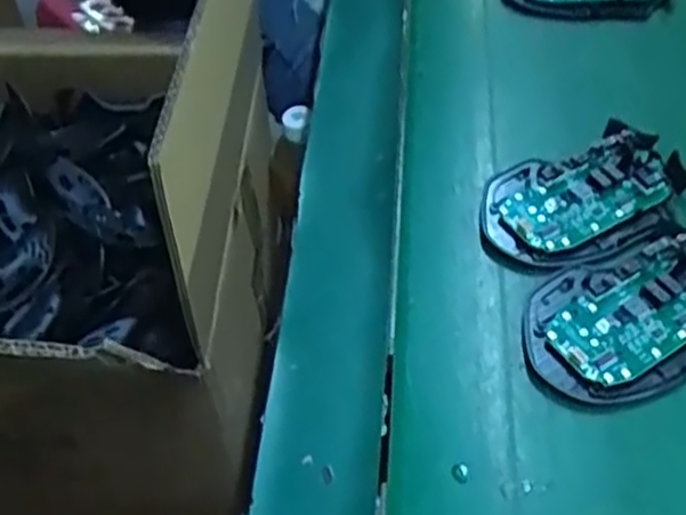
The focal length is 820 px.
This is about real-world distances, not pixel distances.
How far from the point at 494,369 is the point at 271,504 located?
115 mm

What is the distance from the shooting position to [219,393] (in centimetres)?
57.1

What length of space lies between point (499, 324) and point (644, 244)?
0.089 meters

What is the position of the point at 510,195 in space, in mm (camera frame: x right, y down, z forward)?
(88, -32, 428)

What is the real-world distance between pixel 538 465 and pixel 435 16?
12.71 inches

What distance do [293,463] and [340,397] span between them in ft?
0.121

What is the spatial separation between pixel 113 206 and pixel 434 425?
1.350 feet

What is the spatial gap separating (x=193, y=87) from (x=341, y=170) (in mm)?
97

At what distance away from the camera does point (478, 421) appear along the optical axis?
1.145 ft

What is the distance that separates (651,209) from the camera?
41.9 centimetres

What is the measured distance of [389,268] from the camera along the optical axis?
0.397 m

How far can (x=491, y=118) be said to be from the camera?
0.493m

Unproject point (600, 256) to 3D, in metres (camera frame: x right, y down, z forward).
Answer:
(0.128, -0.001, 0.403)

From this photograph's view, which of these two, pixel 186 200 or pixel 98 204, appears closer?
pixel 186 200

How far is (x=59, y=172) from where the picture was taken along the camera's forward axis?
0.716 metres

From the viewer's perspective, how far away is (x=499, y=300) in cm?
38.9

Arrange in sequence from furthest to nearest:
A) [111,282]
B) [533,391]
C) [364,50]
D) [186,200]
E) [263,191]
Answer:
1. [263,191]
2. [111,282]
3. [364,50]
4. [186,200]
5. [533,391]

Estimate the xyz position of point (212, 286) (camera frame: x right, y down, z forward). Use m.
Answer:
(-0.084, 0.019, 0.530)

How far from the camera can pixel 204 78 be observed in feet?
1.555

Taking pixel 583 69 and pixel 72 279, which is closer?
pixel 583 69

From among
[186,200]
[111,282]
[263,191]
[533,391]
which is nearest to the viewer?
[533,391]

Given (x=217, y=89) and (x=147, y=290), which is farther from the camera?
(x=147, y=290)

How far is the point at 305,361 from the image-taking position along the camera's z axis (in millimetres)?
372
